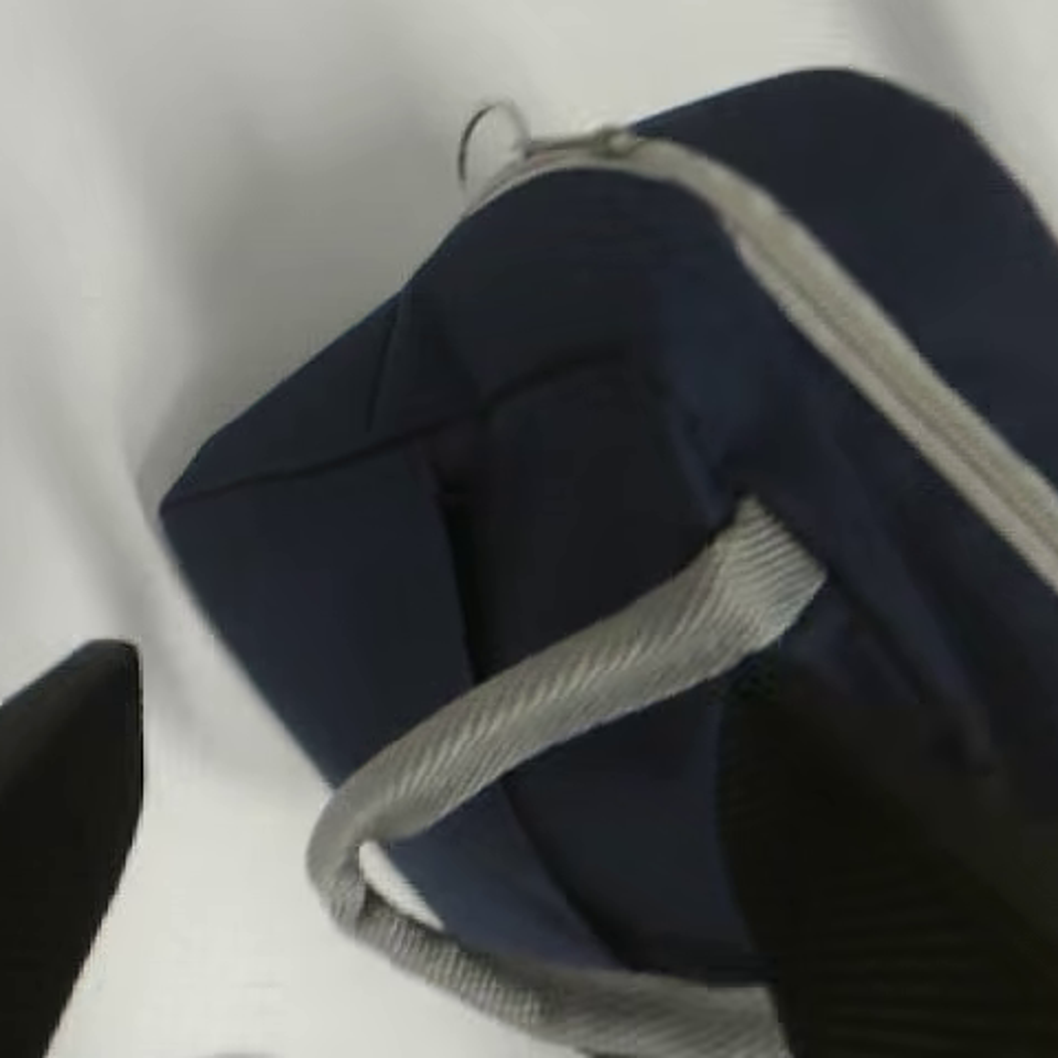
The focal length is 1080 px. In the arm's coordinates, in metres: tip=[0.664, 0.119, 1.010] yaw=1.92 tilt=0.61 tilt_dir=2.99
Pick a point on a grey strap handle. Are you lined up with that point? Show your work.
Grey strap handle: pixel (750, 585)
Spot straight below the gripper: (195, 704)
Gap right in the picture ≈ 0.063 m
Gap up in the picture ≈ 0.025 m
Picture right, in the arm's axes = (cos(yaw), sin(yaw)) = (cos(1.92), sin(1.92)) = (-0.342, 0.940)
Picture up, in the arm's axes = (-sin(yaw), cos(yaw)) = (-0.940, -0.342)
Move = gap right × picture right + gap up × picture up = 0.063 × (-0.342, 0.940) + 0.025 × (-0.940, -0.342) = (-0.045, 0.051) m
Target = tip + move = (0.664, 0.119) + (-0.045, 0.051) = (0.619, 0.170) m
Length of the move = √((-0.045)² + 0.051²) = 0.068 m
Lined up (within 0.02 m)? 0.068 ≥ 0.02, so no
